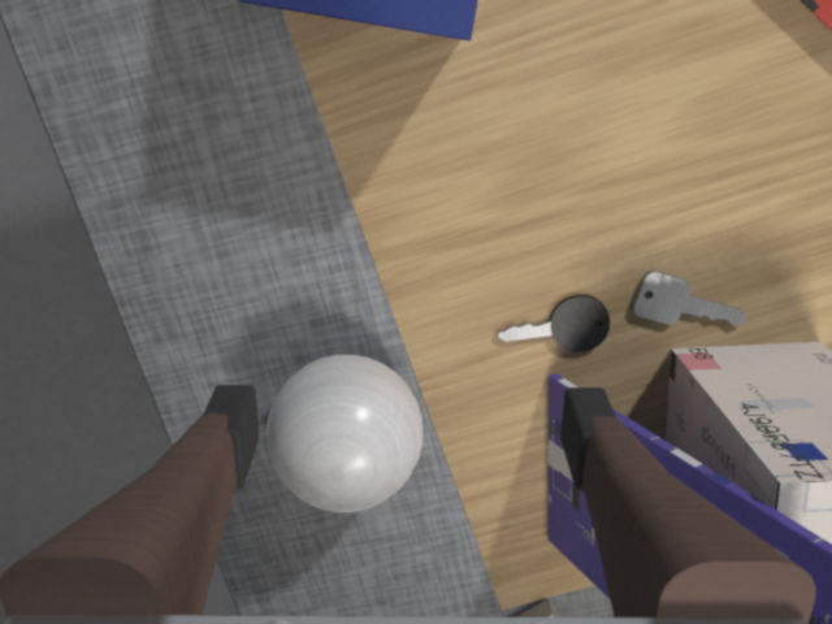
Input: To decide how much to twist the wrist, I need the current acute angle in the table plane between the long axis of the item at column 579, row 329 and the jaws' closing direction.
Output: roughly 28 deg
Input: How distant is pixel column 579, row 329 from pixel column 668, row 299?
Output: roughly 41 mm
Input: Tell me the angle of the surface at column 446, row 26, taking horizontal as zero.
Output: roughly 0 deg
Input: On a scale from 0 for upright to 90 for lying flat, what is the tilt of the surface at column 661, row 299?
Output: roughly 90 deg
